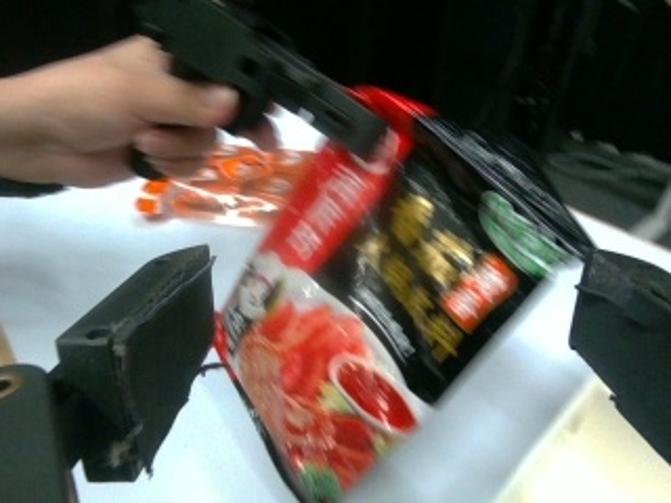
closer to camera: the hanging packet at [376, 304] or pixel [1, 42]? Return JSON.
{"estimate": "hanging packet at [376, 304]"}
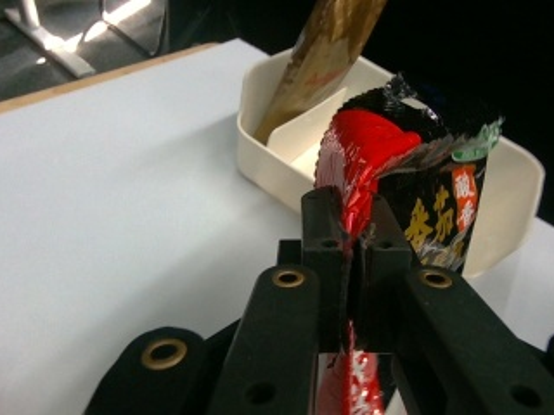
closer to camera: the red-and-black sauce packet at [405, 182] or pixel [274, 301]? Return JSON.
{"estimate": "pixel [274, 301]"}
